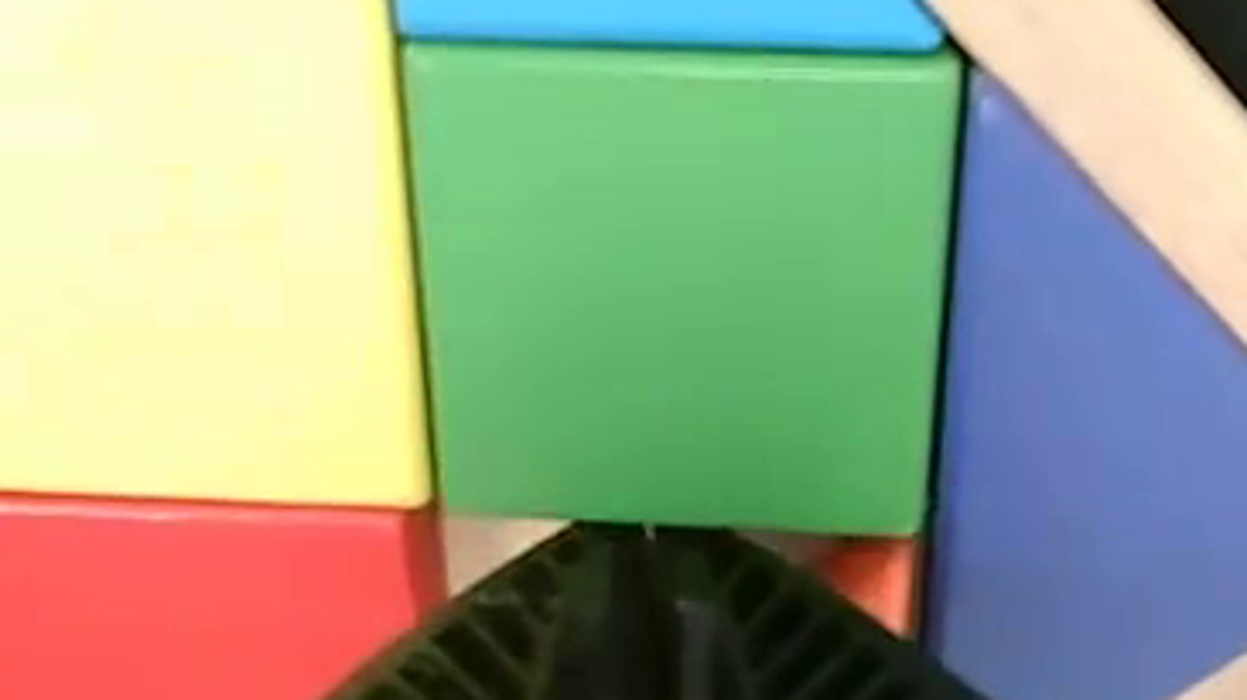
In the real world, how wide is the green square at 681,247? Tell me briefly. The span of the green square at 681,247 from edge to edge is 39 millimetres.
